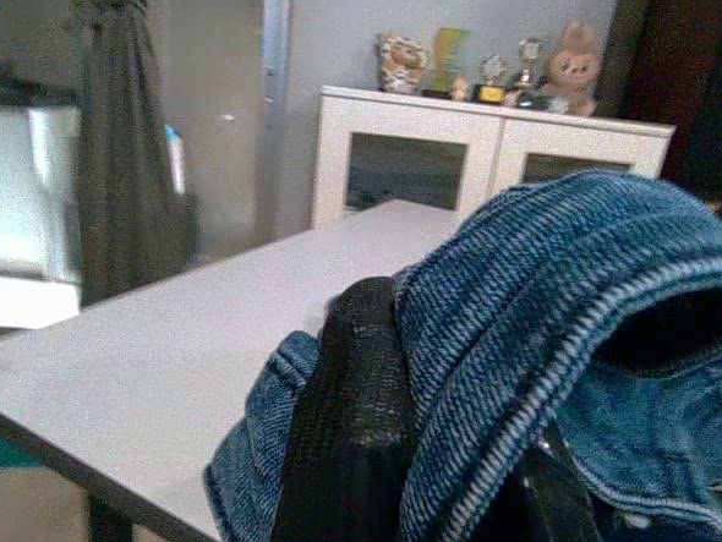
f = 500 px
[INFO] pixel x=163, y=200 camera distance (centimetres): 118
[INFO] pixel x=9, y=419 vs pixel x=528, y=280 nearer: pixel x=528, y=280
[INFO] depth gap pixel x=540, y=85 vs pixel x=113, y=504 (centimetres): 107
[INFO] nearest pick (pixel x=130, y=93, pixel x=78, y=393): pixel x=78, y=393
